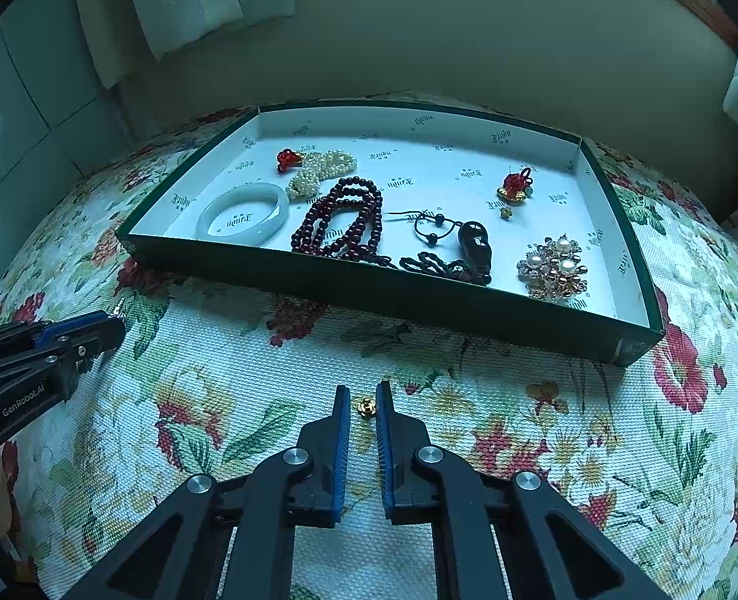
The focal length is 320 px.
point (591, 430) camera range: 0.108 m
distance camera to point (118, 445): 0.113 m
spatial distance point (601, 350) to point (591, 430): 0.038 m
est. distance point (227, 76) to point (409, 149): 0.457 m
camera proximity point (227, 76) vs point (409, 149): point (409, 149)
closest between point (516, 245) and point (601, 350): point (601, 350)
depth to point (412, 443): 0.085 m
